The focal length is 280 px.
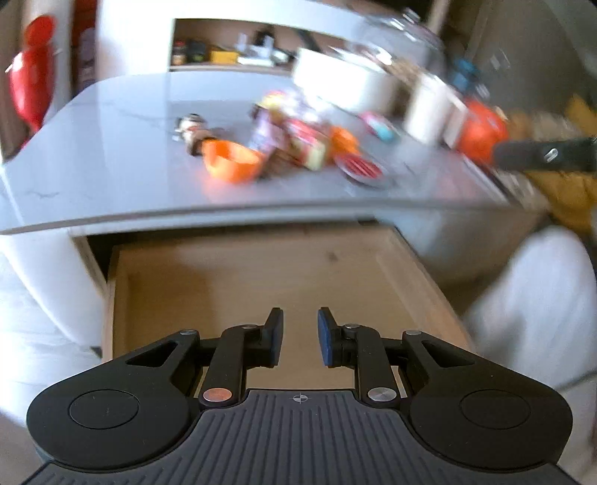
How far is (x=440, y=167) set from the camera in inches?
16.33

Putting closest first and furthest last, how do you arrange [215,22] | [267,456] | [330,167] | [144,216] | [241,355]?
1. [267,456]
2. [241,355]
3. [144,216]
4. [330,167]
5. [215,22]

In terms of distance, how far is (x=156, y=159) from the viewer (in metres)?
0.25

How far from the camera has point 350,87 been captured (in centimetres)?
45.8

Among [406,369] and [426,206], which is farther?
[426,206]

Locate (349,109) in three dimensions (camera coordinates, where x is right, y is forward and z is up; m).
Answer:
(0.095, 0.489, 0.274)

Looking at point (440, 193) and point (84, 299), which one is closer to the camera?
point (84, 299)

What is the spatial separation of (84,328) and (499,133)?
2.643 feet

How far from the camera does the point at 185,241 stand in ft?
1.11

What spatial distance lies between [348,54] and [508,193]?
42.7cm

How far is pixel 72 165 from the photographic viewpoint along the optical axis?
21.5 cm

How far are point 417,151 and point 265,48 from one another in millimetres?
1590

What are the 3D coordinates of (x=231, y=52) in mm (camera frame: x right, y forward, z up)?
(-424, 1333, 1201)

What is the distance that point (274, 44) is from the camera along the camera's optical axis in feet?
4.81

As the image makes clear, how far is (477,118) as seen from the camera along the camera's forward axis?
444mm

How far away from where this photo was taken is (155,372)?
0.06m

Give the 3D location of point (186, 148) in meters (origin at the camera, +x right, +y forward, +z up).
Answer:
(-0.127, 0.275, 0.112)

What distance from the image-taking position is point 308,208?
26.4 centimetres

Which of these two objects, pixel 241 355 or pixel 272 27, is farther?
pixel 272 27

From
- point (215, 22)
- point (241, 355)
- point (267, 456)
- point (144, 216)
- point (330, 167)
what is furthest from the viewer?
point (215, 22)

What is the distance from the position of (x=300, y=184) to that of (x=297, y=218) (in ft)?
0.12

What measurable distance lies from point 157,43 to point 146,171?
143.4 centimetres
